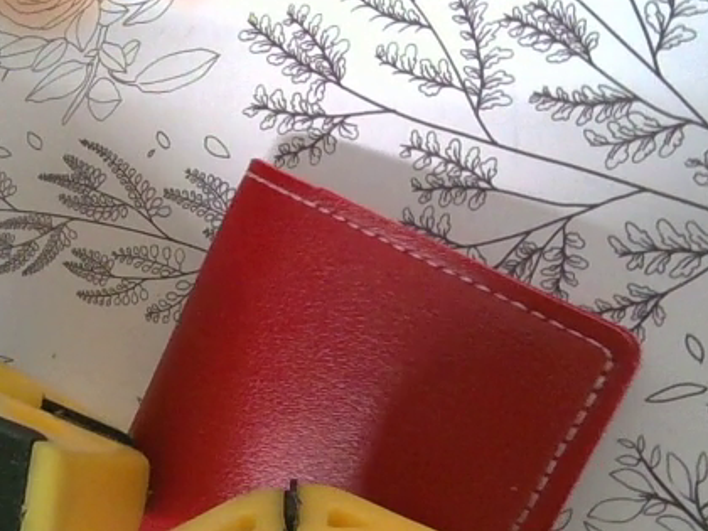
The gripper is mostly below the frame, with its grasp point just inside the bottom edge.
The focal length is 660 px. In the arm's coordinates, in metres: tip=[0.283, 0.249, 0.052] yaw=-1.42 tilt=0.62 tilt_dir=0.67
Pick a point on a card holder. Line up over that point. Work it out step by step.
Card holder: pixel (395, 375)
Spot straight below the gripper: (323, 493)
Error right in the image ≈ 0.013 m
Error up in the image ≈ 0.020 m
Image right, in the arm's axes = (cos(yaw), sin(yaw)) = (cos(-1.42), sin(-1.42)) = (0.150, -0.989)
Image up, in the arm's axes = (-sin(yaw), cos(yaw)) = (0.989, 0.150)
Move = error right · image right + error up · image up = 0.013 · (0.150, -0.989) + 0.020 · (0.989, 0.150) = (0.022, -0.010) m
New position = tip + move = (0.283, 0.249) + (0.022, -0.010) = (0.305, 0.239) m
Length of the move = √(0.022² + (-0.010)²) = 0.024 m
Lined up to begin with (within 0.02 m)? 0.024 ≥ 0.02, so no
